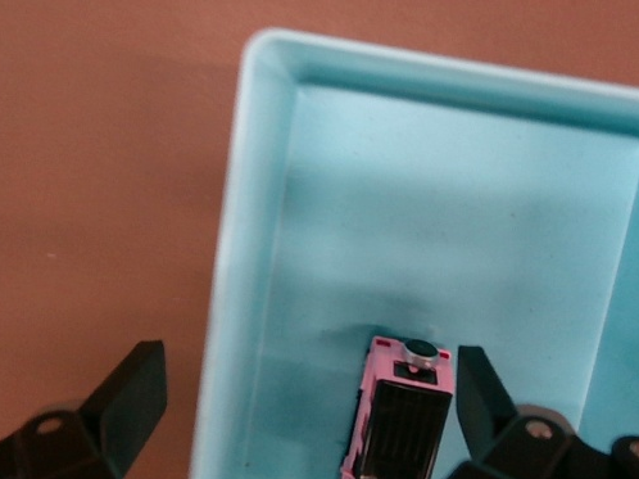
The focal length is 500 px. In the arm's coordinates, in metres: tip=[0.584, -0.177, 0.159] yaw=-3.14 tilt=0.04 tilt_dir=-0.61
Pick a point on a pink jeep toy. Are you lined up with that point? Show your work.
Pink jeep toy: at (399, 420)
Spot straight below the gripper: (336, 248)
Gap right in the image ≈ 0.036 m
Gap up in the image ≈ -0.084 m
Image right, in the arm's axes = (cos(yaw), sin(yaw)) = (cos(-3.14), sin(-3.14)) = (-1.000, -0.002)
Image up, in the arm's axes = (-sin(yaw), cos(yaw)) = (0.002, -1.000)
Move = gap right × image right + gap up × image up = 0.036 × (-1.000, -0.002) + (-0.084) × (0.002, -1.000) = (-0.036, 0.084) m
Target = tip + move = (0.584, -0.177) + (-0.036, 0.084) = (0.548, -0.093) m
Distance to move = √((-0.036)² + 0.084²) = 0.091 m
Lined up (within 0.02 m)? 0.091 ≥ 0.02, so no
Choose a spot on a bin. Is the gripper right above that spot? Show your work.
Bin: at (240, 253)
Spot straight below the gripper: (336, 248)
Gap right in the image ≈ -0.042 m
Gap up in the image ≈ 0.017 m
Image right, in the arm's axes = (cos(yaw), sin(yaw)) = (cos(-3.14), sin(-3.14)) = (-1.000, -0.002)
Image up, in the arm's axes = (-sin(yaw), cos(yaw)) = (0.002, -1.000)
Move = gap right × image right + gap up × image up = -0.042 × (-1.000, -0.002) + 0.017 × (0.002, -1.000) = (0.042, -0.017) m
Target = tip + move = (0.584, -0.177) + (0.042, -0.017) = (0.626, -0.194) m
Distance to move = √(0.042² + (-0.017)²) = 0.045 m
Lined up (within 0.02 m)? 0.045 ≥ 0.02, so no
